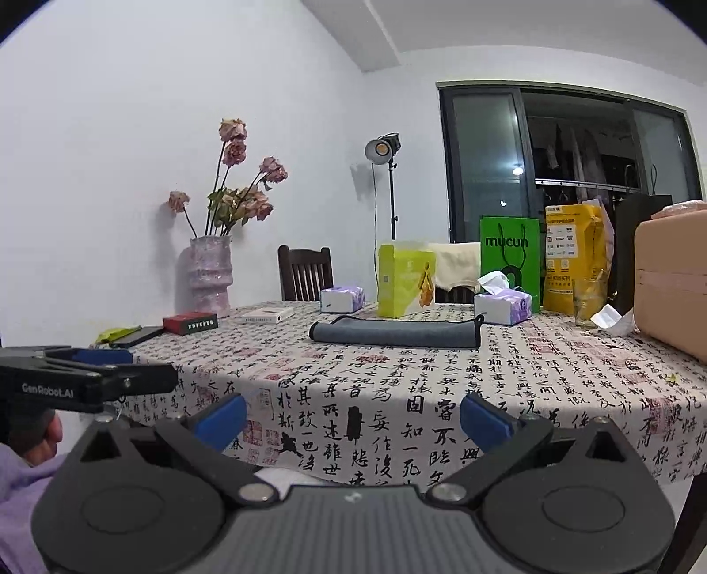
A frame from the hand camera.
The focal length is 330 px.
Which is the more distant of pixel x=350, y=360 and pixel x=452, y=114? Reply in plain English.
Of the two, pixel x=350, y=360 and pixel x=452, y=114, the farther is pixel x=452, y=114.

Does pixel x=526, y=126 appear deeper in the image than pixel x=357, y=372? (yes/no)
Yes

At what distance from the camera does pixel x=166, y=321 appear, in centimetres? Reply in plain English.
Looking through the camera, pixel x=166, y=321 is about 70.7 centimeters away.

Would pixel x=552, y=377 be farther from the viewpoint than pixel x=244, y=343? (yes/no)
No

Estimate, in the real 3D scene, the distance from pixel x=357, y=372 to pixel x=244, y=343. Give it in centimetres. Reply in plain English.
Pixel x=357, y=372 and pixel x=244, y=343 are 27.1 centimeters apart.

